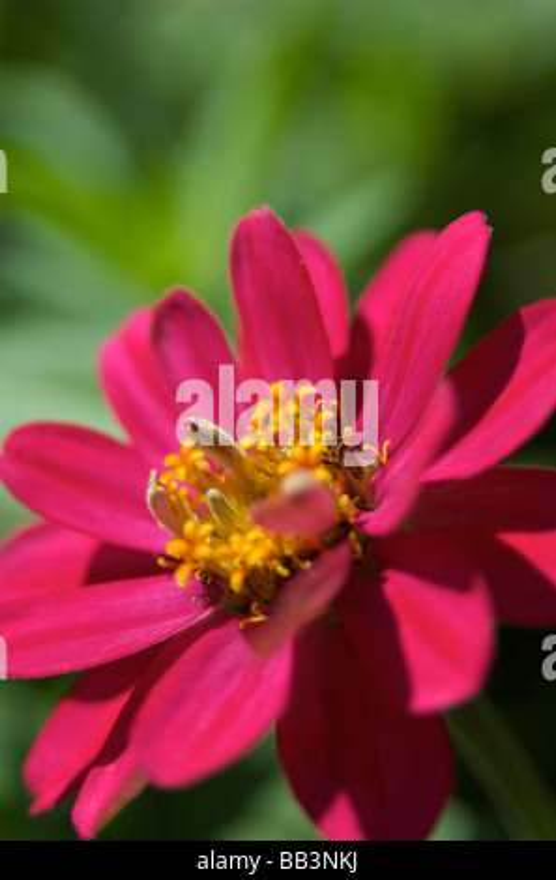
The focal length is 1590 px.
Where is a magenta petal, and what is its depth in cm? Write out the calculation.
Position in the image: (429, 322)
Opposite edges: (384, 439), (474, 212)
Apparent size = √((474 − 384)² + (439 − 212)²) = 244 px
Physical size ≈ 1.9 cm
Depth = focal length × physical size / apparent size = 1590 × 1.9 / 244 = 12.4 cm
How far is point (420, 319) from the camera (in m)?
0.125
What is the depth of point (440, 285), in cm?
12.3
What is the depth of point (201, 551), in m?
0.128
